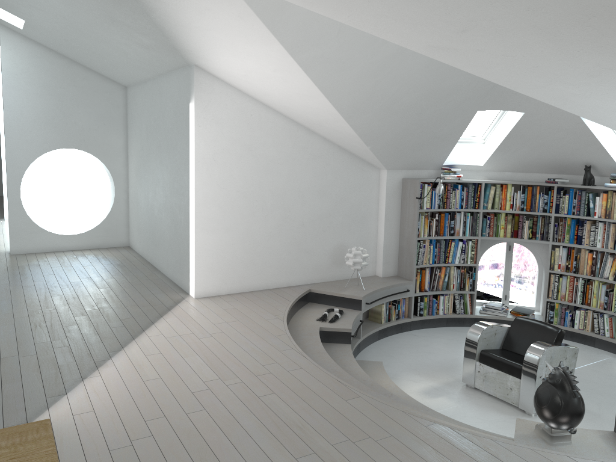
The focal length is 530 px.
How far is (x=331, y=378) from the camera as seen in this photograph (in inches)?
162

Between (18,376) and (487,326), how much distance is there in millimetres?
4330

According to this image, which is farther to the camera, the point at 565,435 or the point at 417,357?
the point at 417,357

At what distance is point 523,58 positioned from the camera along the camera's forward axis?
9.94 feet

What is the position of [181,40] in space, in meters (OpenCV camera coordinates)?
(-1.22, -1.68, 5.12)

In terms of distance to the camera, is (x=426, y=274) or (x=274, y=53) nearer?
(x=274, y=53)

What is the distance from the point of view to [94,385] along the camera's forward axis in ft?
12.8

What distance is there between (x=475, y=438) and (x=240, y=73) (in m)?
3.93

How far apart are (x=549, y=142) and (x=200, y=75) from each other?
14.2 feet

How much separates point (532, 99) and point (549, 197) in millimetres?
1657

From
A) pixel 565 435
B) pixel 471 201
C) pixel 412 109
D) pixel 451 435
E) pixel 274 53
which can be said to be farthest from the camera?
pixel 471 201

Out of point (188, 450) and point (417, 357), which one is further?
point (417, 357)

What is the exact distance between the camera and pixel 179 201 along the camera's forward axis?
6.44m

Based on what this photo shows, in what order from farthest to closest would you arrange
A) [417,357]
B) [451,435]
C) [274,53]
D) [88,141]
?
[88,141] > [417,357] > [274,53] > [451,435]

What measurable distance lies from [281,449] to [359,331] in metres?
3.36

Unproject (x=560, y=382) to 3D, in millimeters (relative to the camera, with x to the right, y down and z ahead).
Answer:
(1675, 1114, 3538)

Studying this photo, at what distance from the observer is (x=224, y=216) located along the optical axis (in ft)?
20.2

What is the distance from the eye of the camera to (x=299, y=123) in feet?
21.4

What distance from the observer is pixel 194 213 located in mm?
5994

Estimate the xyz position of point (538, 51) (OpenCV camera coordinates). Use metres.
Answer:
(1.25, -0.89, 2.90)

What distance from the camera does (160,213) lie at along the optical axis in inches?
283

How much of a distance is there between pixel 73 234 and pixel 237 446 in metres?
6.39

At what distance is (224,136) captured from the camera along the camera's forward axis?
6042 mm
